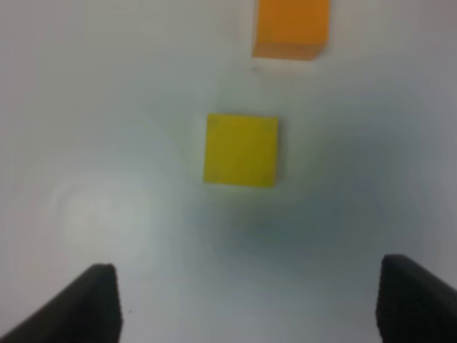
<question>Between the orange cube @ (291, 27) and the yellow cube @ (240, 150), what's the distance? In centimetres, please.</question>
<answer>Roughly 7.6 cm in a straight line.</answer>
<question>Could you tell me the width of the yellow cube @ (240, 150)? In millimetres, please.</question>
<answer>It measures about 41 mm.</answer>
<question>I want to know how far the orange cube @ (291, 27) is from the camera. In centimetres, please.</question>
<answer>25.0 cm.</answer>
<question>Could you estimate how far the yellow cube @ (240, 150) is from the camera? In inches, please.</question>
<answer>Looks like 9.6 in.</answer>
